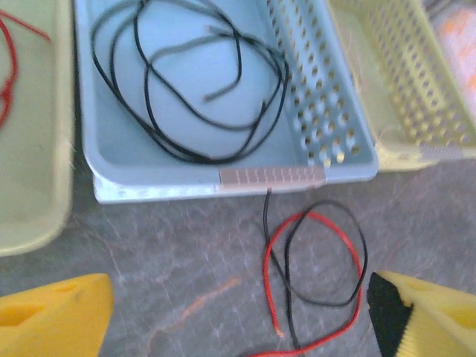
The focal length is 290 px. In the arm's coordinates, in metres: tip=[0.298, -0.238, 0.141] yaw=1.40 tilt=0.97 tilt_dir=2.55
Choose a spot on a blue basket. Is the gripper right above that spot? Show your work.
Blue basket: pixel (271, 178)
Going straight down, the gripper lands at: (144, 295)
Error right in the picture ~ 0.048 m
Error up in the picture ~ 0.063 m
Picture right, in the arm's axes = (cos(yaw), sin(yaw)) = (cos(1.40), sin(1.40)) = (0.170, 0.985)
Picture up, in the arm's axes = (-sin(yaw), cos(yaw)) = (-0.985, 0.170)
Move = error right * picture right + error up * picture up = 0.048 * (0.170, 0.985) + 0.063 * (-0.985, 0.170) = (-0.054, 0.058) m
Target = tip + move = (0.298, -0.238) + (-0.054, 0.058) = (0.244, -0.180) m
Length of the move = sqrt((-0.054)**2 + 0.058**2) = 0.079 m
Lined up (within 0.02 m)? 0.079 >= 0.02, so no
